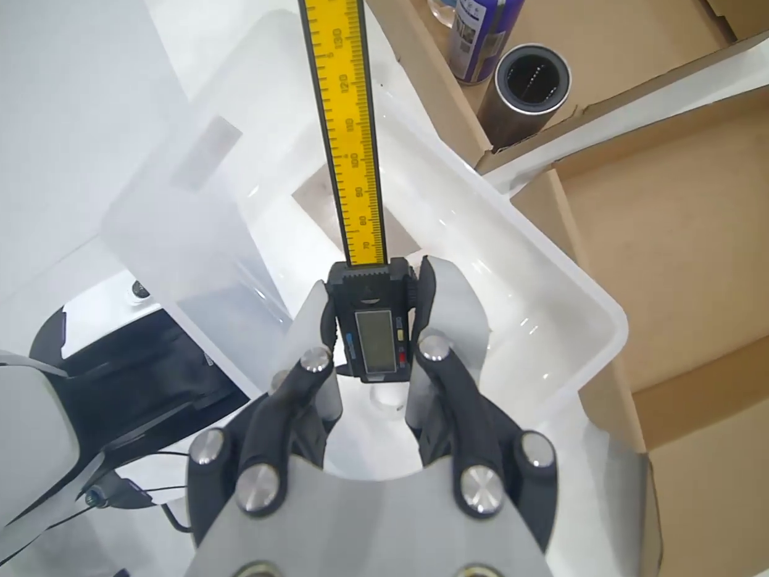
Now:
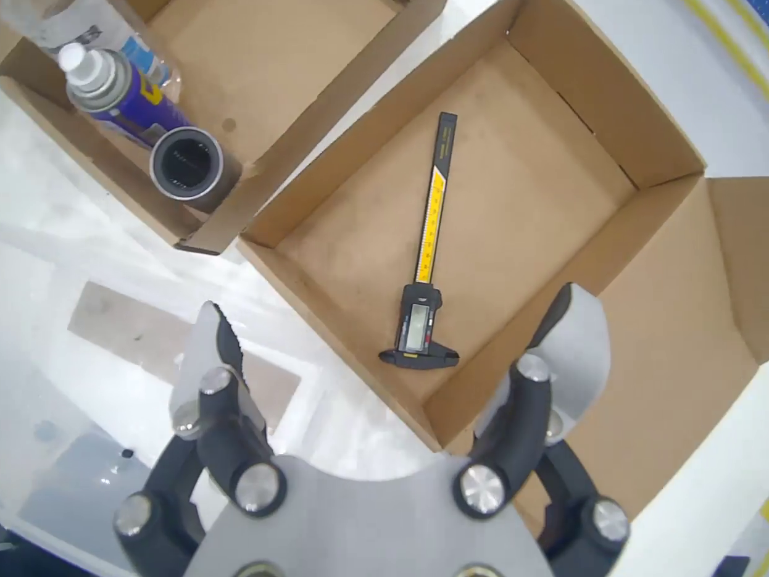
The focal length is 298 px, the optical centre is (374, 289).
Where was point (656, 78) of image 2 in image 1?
out of view
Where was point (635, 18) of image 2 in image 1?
out of view
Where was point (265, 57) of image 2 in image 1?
[582, 17]
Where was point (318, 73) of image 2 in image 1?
[627, 52]
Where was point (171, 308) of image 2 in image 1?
[396, 214]
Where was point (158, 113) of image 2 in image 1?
[512, 23]
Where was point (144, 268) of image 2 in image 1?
[387, 166]
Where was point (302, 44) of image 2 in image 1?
[621, 21]
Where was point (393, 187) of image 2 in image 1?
[656, 187]
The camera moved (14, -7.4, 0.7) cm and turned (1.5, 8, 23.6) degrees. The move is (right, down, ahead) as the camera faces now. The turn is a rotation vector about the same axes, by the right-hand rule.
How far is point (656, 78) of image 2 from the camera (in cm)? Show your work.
Same point in image 1: out of view, so can't triangulate
Depth by eye ≈ 29.1 cm
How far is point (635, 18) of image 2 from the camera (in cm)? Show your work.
Same point in image 1: out of view, so can't triangulate
Depth by eye ≈ 28.9 cm
